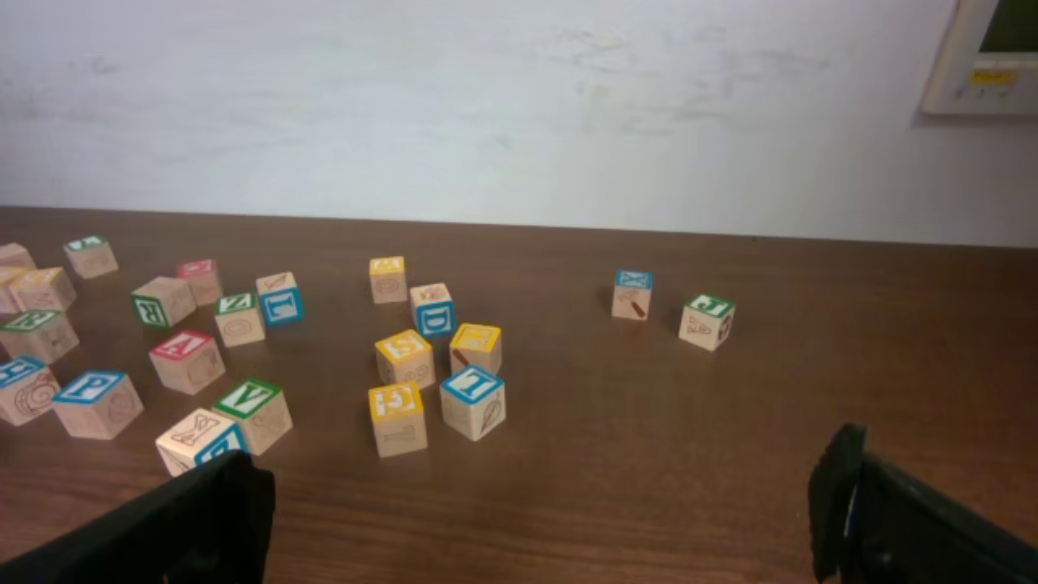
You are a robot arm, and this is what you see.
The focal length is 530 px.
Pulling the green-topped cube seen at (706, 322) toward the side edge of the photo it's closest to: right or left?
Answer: Right
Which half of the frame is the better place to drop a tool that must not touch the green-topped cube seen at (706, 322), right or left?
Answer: Left
